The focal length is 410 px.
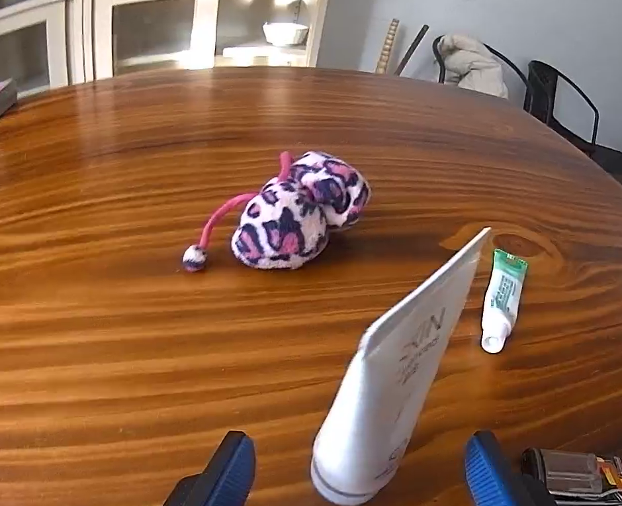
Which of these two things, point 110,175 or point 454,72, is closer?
point 110,175

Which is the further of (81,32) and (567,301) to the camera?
(81,32)

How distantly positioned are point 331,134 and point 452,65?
5.341 ft

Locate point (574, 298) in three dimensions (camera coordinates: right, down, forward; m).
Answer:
(0.175, 0.024, 0.231)

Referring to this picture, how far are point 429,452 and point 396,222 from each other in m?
0.159

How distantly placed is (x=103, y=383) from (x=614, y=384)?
0.263 meters

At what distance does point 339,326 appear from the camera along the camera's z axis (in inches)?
7.45

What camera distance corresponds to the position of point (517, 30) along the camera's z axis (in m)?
1.863

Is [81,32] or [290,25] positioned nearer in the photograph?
[81,32]

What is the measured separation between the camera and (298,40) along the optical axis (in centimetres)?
145.7

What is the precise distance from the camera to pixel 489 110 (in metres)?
0.566

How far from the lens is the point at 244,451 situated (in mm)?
96

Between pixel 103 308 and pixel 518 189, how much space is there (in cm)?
35.0

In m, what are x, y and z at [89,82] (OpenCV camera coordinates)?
(-0.323, -0.261, 0.497)

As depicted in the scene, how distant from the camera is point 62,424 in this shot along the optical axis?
132 millimetres

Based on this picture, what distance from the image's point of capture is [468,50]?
62.58 inches

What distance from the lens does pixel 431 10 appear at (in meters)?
1.720

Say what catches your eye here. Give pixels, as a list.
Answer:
- white cream tube (394, 375)
